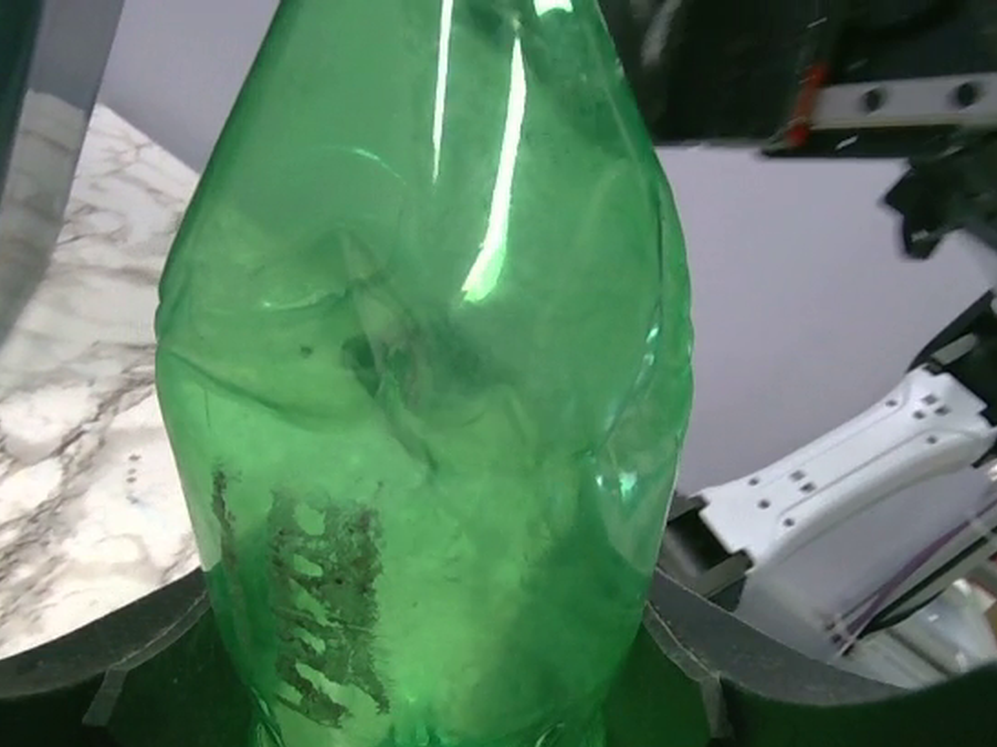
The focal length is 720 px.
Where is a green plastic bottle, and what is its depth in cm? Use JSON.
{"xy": [428, 388], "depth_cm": 6.8}
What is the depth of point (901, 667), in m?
0.766
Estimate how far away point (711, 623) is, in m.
0.092
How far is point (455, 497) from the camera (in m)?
0.070
